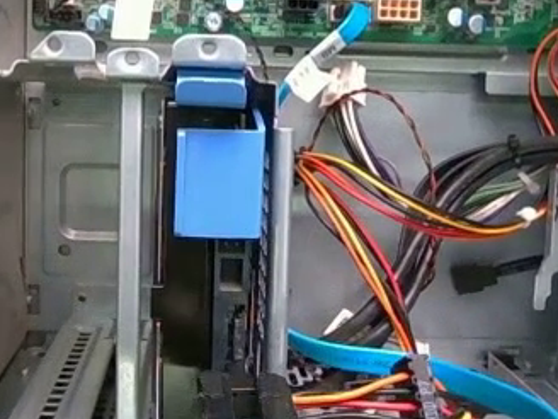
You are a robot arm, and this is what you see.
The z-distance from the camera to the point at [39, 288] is 12.3 inches.
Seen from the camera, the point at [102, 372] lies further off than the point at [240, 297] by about 3.4 inches.
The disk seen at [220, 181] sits 6.3 inches from the camera.
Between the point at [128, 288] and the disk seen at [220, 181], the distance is 1.4 inches.
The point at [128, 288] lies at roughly 6.5 inches from the camera.
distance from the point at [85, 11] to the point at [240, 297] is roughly 6.7 inches
